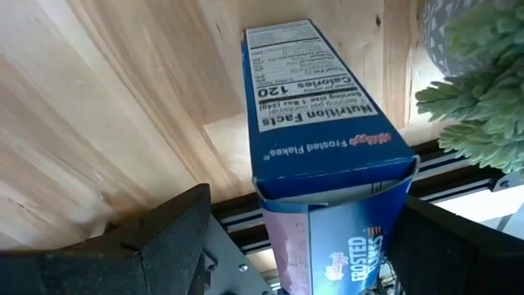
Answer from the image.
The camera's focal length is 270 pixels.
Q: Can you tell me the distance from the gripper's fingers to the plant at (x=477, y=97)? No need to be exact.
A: ~0.08 m
